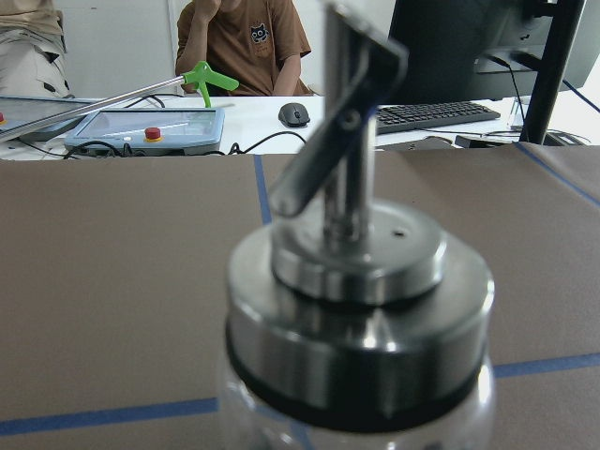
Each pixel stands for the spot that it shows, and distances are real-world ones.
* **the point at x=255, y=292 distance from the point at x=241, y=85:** 161 cm
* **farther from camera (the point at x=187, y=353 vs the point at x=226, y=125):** the point at x=226, y=125
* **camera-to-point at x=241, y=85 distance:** 167 cm
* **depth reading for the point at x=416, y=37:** 67 cm
